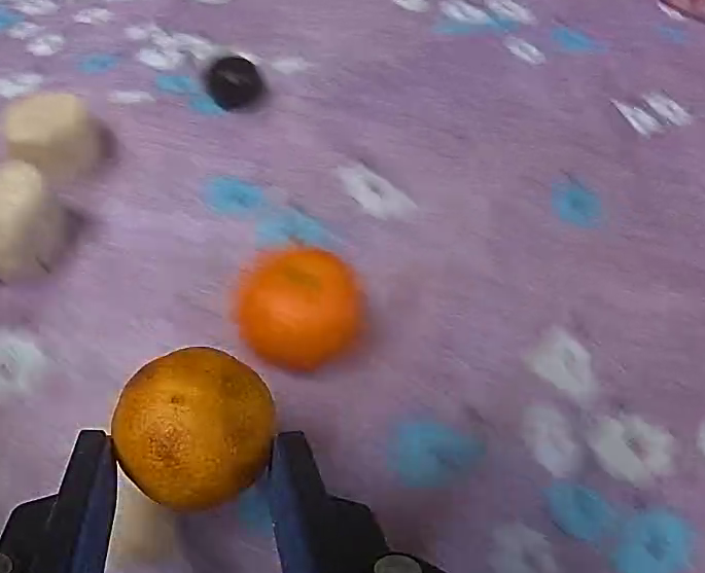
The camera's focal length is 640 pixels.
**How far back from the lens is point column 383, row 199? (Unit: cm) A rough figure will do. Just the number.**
23

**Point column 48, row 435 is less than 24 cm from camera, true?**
yes

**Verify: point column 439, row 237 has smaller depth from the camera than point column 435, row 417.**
no

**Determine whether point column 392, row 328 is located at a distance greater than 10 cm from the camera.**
yes

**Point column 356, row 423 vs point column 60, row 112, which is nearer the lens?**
point column 356, row 423

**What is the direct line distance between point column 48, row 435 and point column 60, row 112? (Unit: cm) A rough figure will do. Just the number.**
12

